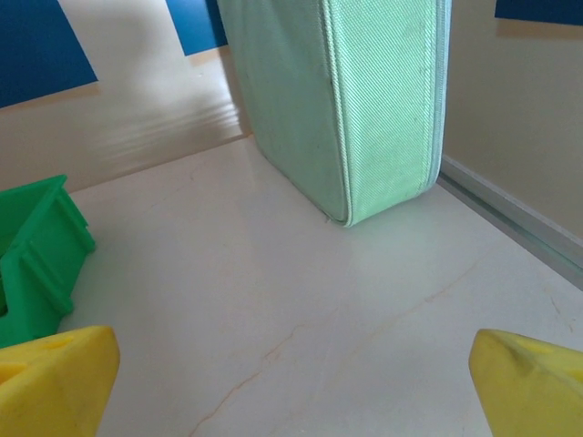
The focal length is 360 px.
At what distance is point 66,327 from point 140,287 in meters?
0.066

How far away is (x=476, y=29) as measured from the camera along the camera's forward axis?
0.368 metres

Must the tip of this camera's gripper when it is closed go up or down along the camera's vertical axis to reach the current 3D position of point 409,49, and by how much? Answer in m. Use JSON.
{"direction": "up", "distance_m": 0.146}

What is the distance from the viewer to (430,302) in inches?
9.78

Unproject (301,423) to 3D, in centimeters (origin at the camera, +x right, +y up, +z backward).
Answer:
(0.7, -11.6, -20.1)

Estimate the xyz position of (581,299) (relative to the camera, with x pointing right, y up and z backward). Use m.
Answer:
(0.189, -0.053, -0.229)

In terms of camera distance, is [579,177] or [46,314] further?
[579,177]

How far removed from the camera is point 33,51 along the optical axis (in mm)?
457

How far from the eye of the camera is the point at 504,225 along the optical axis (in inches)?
12.18

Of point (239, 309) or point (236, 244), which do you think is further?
point (236, 244)

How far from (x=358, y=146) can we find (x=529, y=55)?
0.198 m

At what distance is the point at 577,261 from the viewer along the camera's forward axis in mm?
263

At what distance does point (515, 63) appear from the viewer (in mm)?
336

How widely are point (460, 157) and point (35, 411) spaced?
489 mm

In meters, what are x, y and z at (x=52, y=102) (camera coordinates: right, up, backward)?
(-0.329, 0.161, -0.491)

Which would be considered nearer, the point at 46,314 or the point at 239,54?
the point at 46,314

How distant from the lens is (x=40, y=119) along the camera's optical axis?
497mm

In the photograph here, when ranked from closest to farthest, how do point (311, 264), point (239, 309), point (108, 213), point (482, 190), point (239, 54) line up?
point (239, 309)
point (311, 264)
point (482, 190)
point (239, 54)
point (108, 213)

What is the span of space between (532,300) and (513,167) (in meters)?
0.194

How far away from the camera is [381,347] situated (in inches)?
9.02

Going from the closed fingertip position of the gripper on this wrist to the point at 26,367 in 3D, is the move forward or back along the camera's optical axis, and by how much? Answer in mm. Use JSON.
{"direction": "back", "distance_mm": 24}

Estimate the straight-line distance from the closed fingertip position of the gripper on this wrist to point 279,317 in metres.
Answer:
0.175

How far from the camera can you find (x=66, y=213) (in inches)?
13.76

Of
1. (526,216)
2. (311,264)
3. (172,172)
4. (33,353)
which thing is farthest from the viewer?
(172,172)

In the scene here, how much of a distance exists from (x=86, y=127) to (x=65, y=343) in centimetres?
52.8

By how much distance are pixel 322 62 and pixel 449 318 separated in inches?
7.46

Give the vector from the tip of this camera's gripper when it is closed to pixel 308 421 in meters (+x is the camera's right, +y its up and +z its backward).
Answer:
(0.009, -0.081, -0.107)
